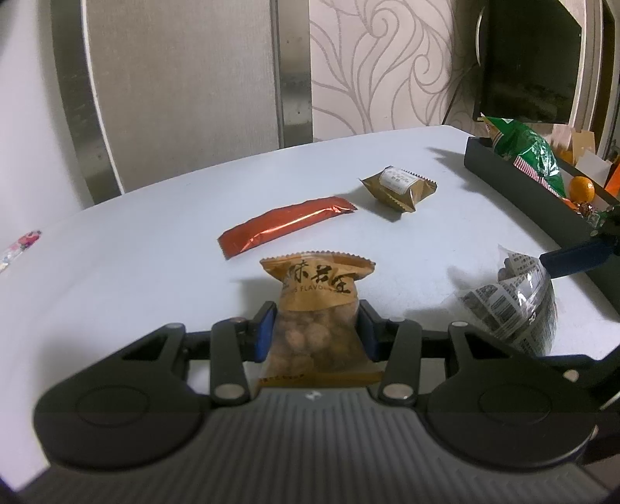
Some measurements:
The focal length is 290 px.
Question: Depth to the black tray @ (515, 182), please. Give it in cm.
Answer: 25.8 cm, roughly.

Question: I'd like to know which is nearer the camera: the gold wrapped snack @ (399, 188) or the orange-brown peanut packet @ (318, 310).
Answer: I'd say the orange-brown peanut packet.

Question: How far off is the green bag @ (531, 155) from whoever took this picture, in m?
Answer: Estimated at 0.241 m.

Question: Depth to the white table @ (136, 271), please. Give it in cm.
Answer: The camera is 19.8 cm from the white table @ (136, 271).

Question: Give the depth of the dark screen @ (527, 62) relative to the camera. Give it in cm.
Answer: It's 55.0 cm away.

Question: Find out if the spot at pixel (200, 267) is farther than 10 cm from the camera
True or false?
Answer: true

